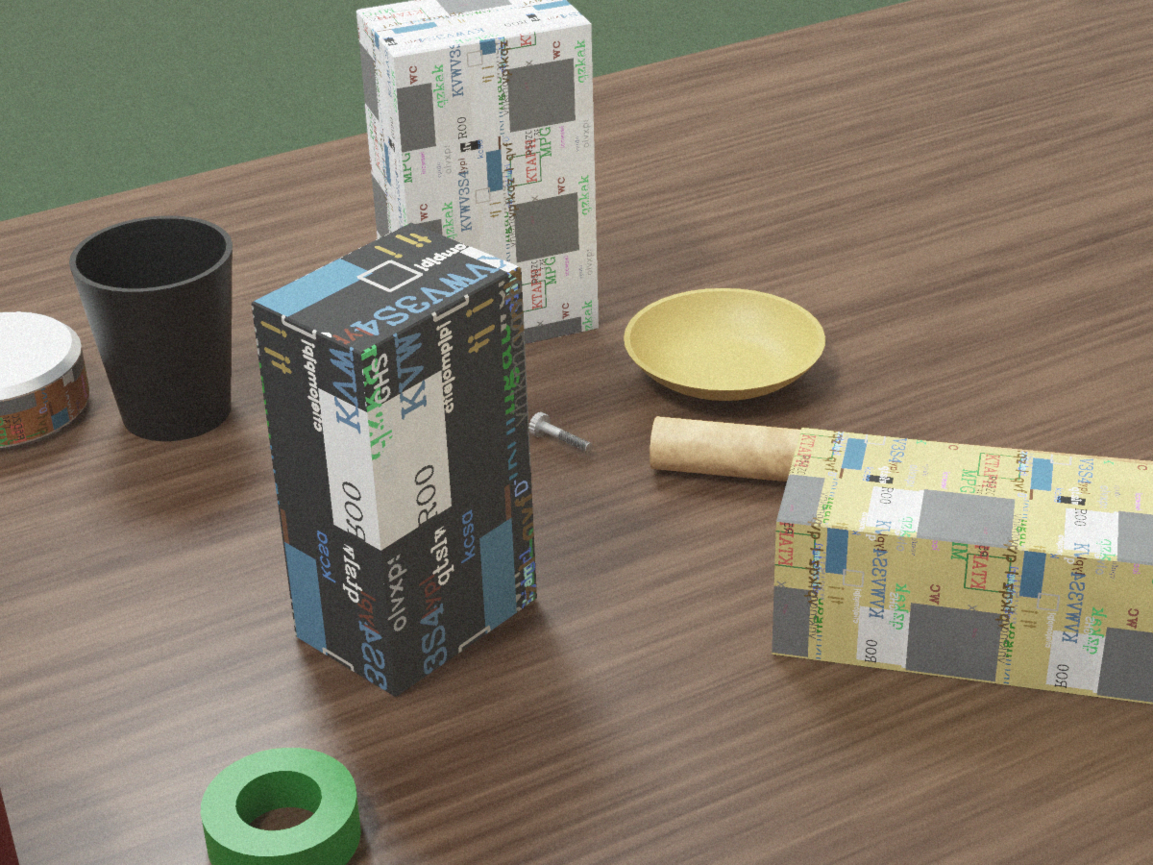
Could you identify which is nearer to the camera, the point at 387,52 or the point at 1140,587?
the point at 1140,587

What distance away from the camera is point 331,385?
0.75 m

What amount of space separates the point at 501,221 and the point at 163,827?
1.241 feet

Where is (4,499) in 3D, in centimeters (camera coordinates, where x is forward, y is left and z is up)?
(94.8, 27.2, -3.2)

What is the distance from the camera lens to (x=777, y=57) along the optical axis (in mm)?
1371

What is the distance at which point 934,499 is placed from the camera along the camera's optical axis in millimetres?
807

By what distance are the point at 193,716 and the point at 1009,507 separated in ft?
1.12

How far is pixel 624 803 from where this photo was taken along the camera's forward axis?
76.4cm

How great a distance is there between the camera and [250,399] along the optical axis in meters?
1.02

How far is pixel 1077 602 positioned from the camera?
2.574 ft

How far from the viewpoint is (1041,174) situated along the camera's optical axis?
3.964 ft

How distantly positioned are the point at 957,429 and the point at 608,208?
0.981ft

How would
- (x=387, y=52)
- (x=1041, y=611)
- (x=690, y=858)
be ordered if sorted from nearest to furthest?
1. (x=690, y=858)
2. (x=1041, y=611)
3. (x=387, y=52)

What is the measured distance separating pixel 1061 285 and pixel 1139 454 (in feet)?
0.54

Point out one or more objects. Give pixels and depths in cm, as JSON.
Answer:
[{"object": "box", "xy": [490, 140], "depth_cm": 98.5}, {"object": "bowl", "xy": [724, 342], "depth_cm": 104.4}]

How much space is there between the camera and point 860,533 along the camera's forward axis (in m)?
0.79

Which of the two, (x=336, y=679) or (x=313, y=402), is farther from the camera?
(x=336, y=679)

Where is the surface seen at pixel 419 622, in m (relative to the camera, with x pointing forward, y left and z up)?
(0.813, 0.064, -0.077)
